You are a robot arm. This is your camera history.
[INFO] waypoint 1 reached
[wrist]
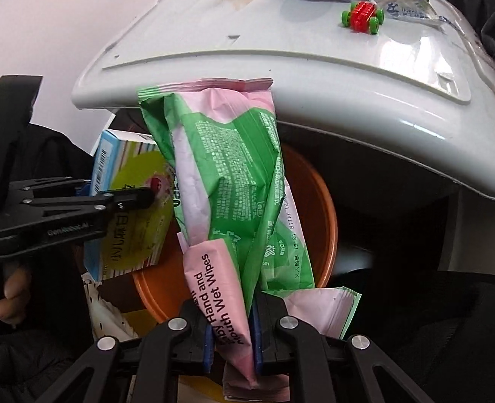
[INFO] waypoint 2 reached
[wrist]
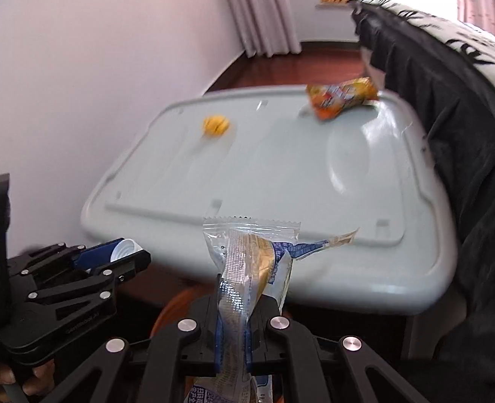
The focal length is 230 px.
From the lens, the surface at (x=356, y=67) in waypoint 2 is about one hundred thirty-seven centimetres away.
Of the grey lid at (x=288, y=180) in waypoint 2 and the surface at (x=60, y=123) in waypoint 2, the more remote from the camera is the surface at (x=60, y=123) in waypoint 2.
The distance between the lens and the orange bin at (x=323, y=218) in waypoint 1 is twenty-two centimetres.
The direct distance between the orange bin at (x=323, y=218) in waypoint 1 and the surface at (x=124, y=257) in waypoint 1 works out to nineteen centimetres.
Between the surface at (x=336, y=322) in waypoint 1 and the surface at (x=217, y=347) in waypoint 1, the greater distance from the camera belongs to the surface at (x=336, y=322) in waypoint 1.
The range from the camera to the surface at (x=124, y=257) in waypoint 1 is eighteen centimetres.
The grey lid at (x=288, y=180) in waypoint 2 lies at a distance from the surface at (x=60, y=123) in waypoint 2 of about seventy-two centimetres.
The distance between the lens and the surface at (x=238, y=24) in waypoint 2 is one hundred fifty-eight centimetres.
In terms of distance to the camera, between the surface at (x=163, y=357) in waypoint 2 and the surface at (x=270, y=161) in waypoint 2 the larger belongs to the surface at (x=270, y=161) in waypoint 2.
